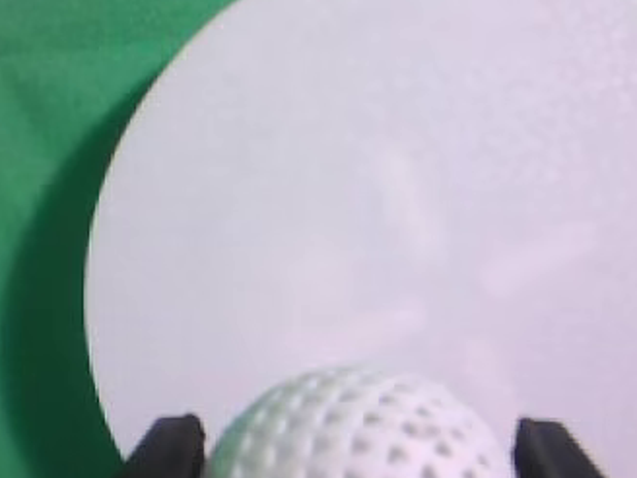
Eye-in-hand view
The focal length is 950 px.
The z-distance from the camera to the plate near column 503, row 183 is 15.7 cm.
The camera sees point column 90, row 263 at a depth of 15.5 cm.
Along the camera's viewing axis, point column 115, row 41 is 16.9 cm out.
A string stretched from point column 109, row 80 to the plate near column 503, row 183 would measure 7.1 cm.
